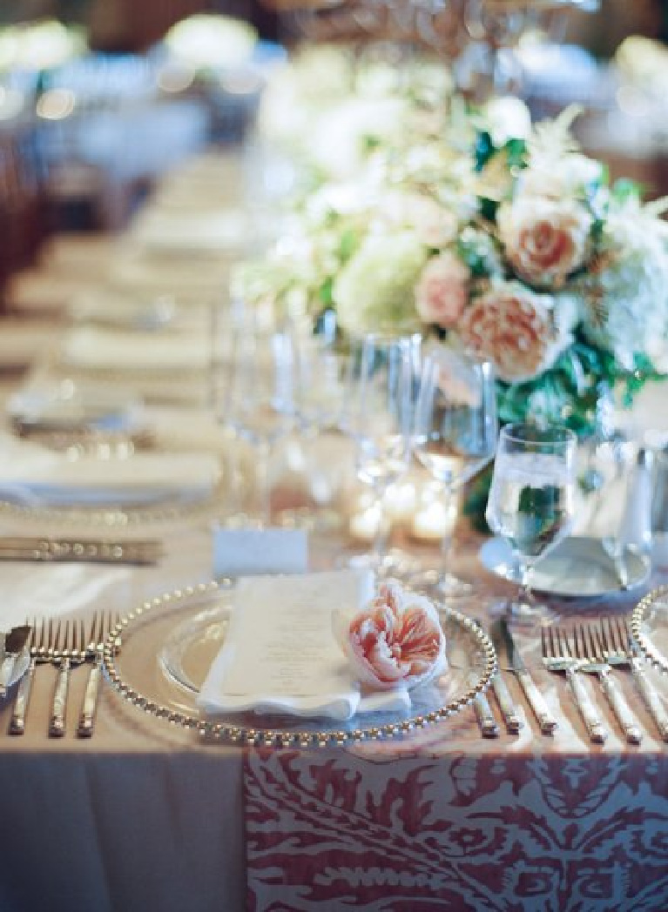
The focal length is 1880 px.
**Report the depth value at the white folded napkin at column 292, row 650.**
~1.54 m

**dist the silver fork at column 605, row 679 to the white folded napkin at column 292, row 650?**
~0.26 m

**From where this photo was taken, how far away is the stemmed wine glass at column 454, row 435?**
~1.68 m

**From the camera's viewpoint, is the dinner fork at column 95, row 671 closer in than the spot at column 199, row 505? Yes or no?**
yes

